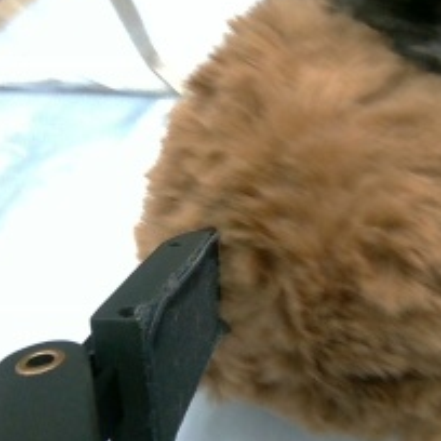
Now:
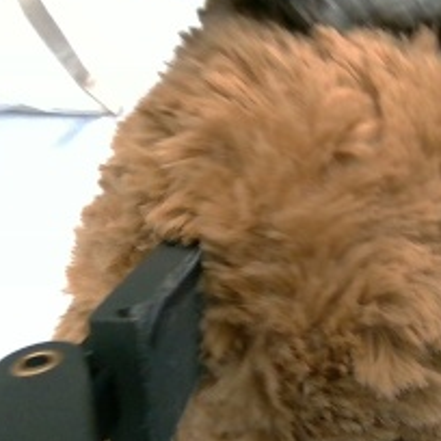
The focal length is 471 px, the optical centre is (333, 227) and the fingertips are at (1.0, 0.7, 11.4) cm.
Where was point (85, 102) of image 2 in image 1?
[152, 81]
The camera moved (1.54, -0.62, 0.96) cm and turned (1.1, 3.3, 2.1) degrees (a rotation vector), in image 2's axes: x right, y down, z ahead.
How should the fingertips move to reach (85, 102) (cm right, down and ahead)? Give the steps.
Same point in image 1: (152, 81)
Lens distortion: small
Without the rotation = (152, 81) rotated by (-1.1, -3.3, -2.1) degrees = (116, 95)
Disparity in x = 116 - 85 = 31 px
Pixels from centre = 116 - 333 = -217 px
Depth = (focal length × move right - pixels from centre × move ahead) / disparity = (471 × 1.54 - (-217) × 0.96) / 31 = (725.34 - (-208.32)) / 31 = 933.66 / 31 = 30.1 cm
Right of the camera ≈ -16.0 cm
Down from the camera ≈ -8.0 cm
Offset = (right, down, depth) - fingertips = (-16.0, -8.0, 30.1) - (1.0, 0.7, 11.4) = (-17.0, -8.7, 18.7) cm
Between the fingers? no
